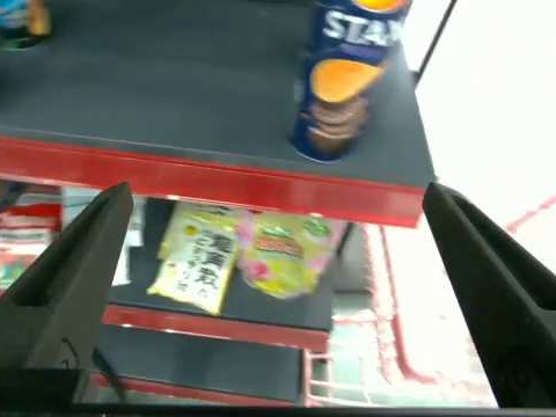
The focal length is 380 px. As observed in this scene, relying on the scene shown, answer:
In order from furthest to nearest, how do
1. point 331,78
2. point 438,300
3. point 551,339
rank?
point 438,300, point 331,78, point 551,339

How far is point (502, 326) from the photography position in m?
0.090

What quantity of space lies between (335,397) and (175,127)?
0.961m

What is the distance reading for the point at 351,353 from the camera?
1149mm

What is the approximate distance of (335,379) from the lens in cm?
110.8

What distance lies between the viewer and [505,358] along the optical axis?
89 millimetres

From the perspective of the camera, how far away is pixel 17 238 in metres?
0.680

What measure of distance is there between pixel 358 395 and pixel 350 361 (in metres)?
0.092

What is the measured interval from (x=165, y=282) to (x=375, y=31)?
22.28 inches

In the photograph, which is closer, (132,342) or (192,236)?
(192,236)

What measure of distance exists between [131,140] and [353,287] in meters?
1.068

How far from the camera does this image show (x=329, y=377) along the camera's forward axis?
1.078 metres

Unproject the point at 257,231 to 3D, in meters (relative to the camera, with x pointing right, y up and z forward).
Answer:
(-0.034, -0.037, 0.618)

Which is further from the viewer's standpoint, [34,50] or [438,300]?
[438,300]

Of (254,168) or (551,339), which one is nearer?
(551,339)

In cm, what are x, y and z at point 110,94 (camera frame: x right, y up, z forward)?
(-16.9, 11.5, 37.1)

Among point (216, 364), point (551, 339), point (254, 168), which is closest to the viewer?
point (551, 339)

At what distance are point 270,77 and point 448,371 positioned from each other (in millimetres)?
393

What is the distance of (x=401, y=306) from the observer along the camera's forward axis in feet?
1.632

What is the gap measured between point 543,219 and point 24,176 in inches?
34.66

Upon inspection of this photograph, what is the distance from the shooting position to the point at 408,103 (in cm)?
40.1

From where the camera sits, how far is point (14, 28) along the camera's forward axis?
0.378m

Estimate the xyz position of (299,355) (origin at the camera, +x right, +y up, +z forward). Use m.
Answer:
(0.055, -0.397, 1.038)
